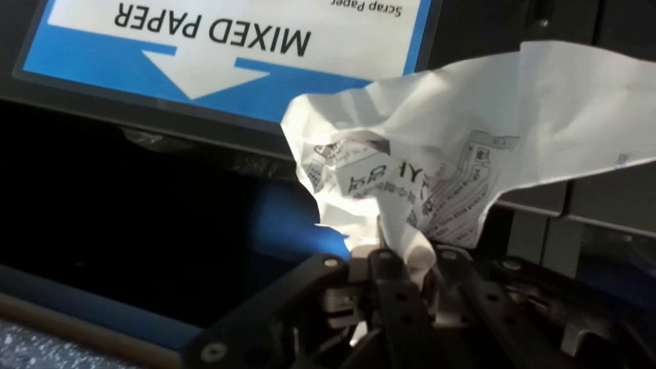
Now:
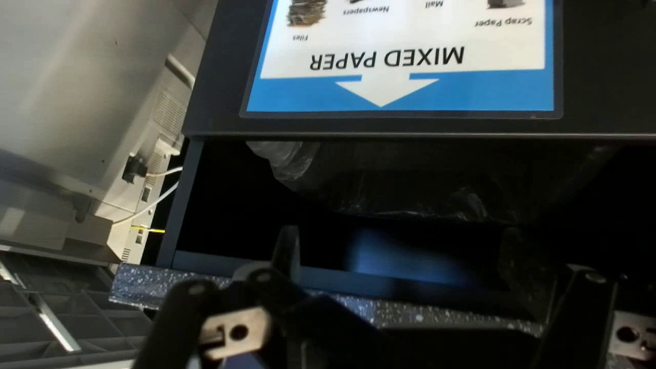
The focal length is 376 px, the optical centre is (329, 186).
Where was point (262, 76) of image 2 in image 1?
[51, 20]
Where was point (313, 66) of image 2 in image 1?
[119, 21]
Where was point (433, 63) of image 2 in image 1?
[269, 49]
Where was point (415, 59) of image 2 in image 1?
[247, 37]
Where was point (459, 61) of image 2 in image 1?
[300, 53]
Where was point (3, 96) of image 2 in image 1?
out of view
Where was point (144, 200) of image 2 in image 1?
out of view
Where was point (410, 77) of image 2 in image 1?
[236, 63]
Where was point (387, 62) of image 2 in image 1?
[212, 35]
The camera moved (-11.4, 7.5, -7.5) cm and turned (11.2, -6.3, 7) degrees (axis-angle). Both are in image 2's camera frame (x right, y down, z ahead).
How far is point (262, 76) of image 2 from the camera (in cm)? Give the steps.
Same point in image 1: (51, 20)
Lens distortion: small
Without the rotation = (51, 20) rotated by (-11.2, 6.3, -7) degrees = (111, 138)
Shift in x = 111 − 262 = -151 px
Pixels from centre = 111 − 329 = -218 px
Depth = (focal length × move right − pixels from centre × move ahead) / shift = (376 × (-11.4) − (-218) × (-7.5)) / (-151) = (-4286.4 − 1635) / (-151) = -5921.4 / (-151) = 39.2 cm
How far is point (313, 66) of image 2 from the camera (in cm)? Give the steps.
Same point in image 1: (119, 21)
Lens distortion: small
Without the rotation = (119, 21) rotated by (-11.2, 6.3, -7) degrees = (168, 130)
Shift in x = 168 − 313 = -145 px
Pixels from centre = 168 − 329 = -161 px
Depth = (focal length × move right − pixels from centre × move ahead) / shift = (376 × (-11.4) − (-161) × (-7.5)) / (-145) = (-4286.4 − 1207.5) / (-145) = -5493.9 / (-145) = 37.9 cm
